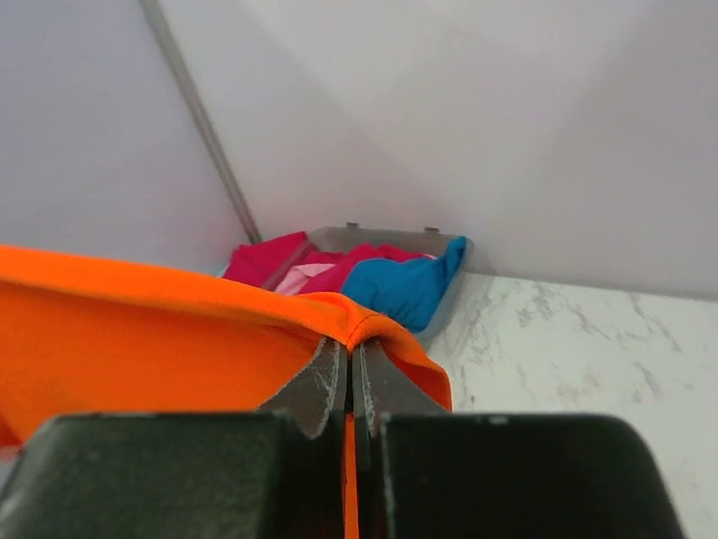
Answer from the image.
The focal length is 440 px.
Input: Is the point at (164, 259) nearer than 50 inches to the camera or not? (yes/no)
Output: yes
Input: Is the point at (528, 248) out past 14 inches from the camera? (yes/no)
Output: yes
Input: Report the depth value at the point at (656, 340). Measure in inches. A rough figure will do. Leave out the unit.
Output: 28
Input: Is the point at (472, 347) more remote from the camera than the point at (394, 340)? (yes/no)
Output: yes
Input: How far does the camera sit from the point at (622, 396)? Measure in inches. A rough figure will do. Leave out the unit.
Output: 26
